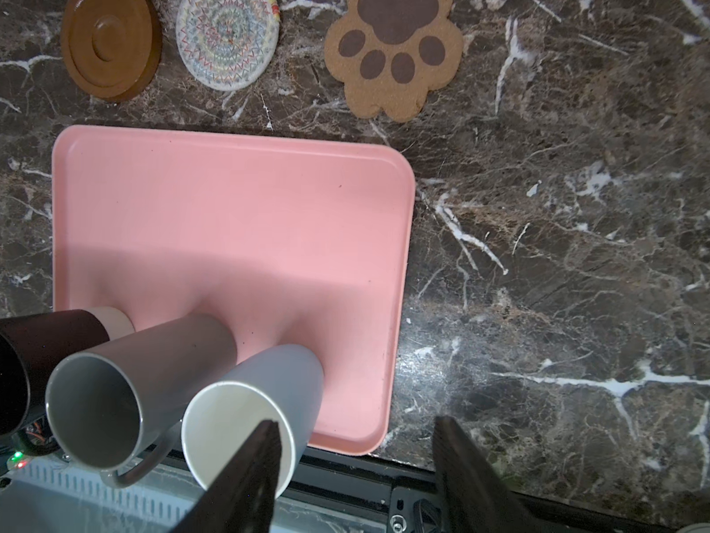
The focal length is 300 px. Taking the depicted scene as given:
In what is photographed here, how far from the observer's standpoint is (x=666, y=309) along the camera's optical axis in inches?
9.47

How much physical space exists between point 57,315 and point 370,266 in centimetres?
29.6

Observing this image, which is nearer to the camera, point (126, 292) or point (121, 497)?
point (126, 292)

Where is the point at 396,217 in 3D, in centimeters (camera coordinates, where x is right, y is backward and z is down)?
(3.7, -26.9, -4.1)

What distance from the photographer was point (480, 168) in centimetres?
25.6

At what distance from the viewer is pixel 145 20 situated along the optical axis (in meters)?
0.29

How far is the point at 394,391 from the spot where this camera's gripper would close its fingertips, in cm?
20.5

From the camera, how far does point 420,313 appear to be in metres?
0.28

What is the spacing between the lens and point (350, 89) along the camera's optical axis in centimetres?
26.4

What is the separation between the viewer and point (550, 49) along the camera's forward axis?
239mm

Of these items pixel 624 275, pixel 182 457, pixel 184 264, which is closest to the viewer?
pixel 624 275

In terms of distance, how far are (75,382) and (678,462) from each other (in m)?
0.49

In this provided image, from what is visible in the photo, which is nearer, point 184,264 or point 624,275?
point 624,275

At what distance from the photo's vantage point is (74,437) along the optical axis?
0.22 metres

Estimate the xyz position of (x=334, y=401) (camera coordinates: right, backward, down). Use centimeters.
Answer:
(-2.0, -29.5, 12.4)

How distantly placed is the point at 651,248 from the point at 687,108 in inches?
4.02

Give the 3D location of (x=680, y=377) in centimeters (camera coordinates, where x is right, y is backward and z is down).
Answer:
(26.7, -24.3, 8.5)

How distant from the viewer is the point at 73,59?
1.007 ft

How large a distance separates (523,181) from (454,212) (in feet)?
0.20

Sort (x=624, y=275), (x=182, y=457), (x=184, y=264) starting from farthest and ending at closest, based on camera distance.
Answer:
(x=182, y=457)
(x=184, y=264)
(x=624, y=275)

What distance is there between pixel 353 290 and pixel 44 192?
370 mm

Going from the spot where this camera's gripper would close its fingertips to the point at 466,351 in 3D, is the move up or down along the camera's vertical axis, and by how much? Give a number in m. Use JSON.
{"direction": "down", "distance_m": 0.022}

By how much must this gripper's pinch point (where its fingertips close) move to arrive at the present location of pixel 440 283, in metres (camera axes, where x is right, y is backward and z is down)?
(0.077, -0.175, -0.036)

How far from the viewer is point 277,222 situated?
0.29 m

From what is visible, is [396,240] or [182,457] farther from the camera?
[182,457]

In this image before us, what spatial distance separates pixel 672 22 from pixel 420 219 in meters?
0.23

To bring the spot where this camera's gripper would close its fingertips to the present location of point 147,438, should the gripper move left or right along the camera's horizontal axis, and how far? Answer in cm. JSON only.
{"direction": "left", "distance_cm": 14.6}
